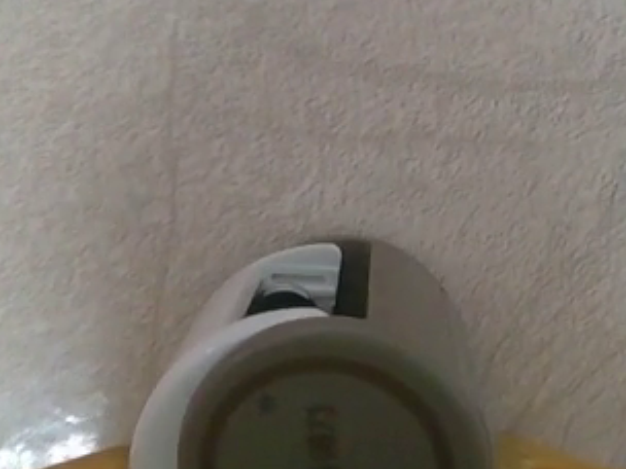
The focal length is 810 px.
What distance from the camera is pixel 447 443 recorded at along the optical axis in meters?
0.069

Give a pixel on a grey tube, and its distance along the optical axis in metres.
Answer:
[318, 385], 0.068 metres

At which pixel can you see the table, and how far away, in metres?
(487, 7), 0.084 metres

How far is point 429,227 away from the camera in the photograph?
92mm

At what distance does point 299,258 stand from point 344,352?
2.2 centimetres

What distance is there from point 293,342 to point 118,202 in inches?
1.42

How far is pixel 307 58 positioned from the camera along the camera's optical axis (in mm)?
88

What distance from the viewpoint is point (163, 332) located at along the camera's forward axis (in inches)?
3.87

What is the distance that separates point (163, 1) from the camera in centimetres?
8.7

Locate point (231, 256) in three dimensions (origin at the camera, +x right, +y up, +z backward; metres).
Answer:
(-0.009, -0.002, -0.095)

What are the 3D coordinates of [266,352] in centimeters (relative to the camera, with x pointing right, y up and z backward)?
(-0.4, -1.0, -6.8)

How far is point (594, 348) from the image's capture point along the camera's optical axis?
0.094m

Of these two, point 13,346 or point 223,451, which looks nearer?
point 223,451

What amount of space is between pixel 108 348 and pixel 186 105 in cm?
3.2

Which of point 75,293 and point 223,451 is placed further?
point 75,293

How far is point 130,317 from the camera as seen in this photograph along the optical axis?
0.098 m

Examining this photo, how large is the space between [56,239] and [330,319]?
0.042 m

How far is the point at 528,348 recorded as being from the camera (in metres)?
0.094
